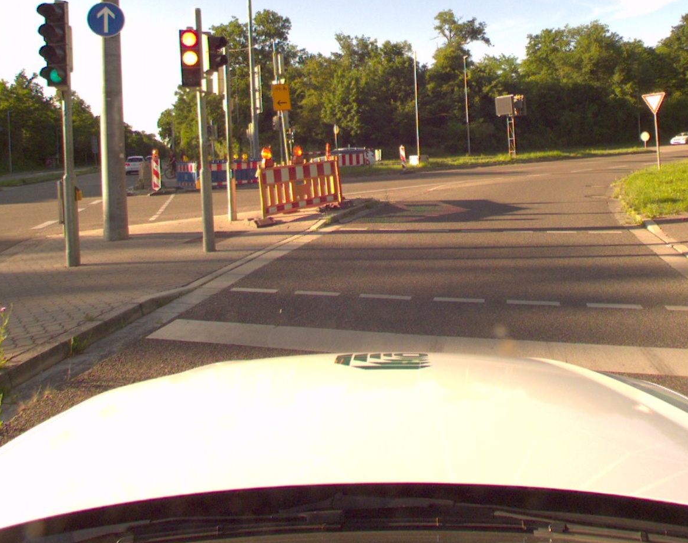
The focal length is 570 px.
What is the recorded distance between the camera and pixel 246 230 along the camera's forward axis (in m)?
10.4

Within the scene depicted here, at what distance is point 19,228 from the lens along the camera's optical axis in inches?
508

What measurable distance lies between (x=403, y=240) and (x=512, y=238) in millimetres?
1650

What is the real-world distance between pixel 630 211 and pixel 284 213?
6.87 m

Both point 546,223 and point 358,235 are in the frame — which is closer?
point 358,235

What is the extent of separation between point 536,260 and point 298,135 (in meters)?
53.7

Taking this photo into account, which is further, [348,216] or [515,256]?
[348,216]

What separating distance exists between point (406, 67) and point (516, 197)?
179 ft

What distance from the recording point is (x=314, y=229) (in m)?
10.0

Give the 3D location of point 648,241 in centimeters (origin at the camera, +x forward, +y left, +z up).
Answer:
(812, -441, 41)

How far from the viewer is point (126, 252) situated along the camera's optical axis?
28.6 feet

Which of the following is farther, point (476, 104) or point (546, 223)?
point (476, 104)

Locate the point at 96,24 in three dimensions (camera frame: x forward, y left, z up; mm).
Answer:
(9190, 4173, 4066)

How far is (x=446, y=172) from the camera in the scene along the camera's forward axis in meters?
26.2

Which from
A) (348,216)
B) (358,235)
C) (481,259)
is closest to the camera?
(481,259)

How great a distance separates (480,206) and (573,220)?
8.72 feet

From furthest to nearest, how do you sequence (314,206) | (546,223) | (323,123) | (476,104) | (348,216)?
1. (476,104)
2. (323,123)
3. (314,206)
4. (348,216)
5. (546,223)

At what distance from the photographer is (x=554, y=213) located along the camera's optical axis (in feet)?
36.2

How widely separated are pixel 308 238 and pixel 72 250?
3.77m

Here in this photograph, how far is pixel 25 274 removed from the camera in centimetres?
766

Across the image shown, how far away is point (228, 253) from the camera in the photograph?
8.24 metres

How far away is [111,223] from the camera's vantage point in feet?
41.0

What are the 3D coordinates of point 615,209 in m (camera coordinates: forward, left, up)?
(11.34, -5.54, 1.21)
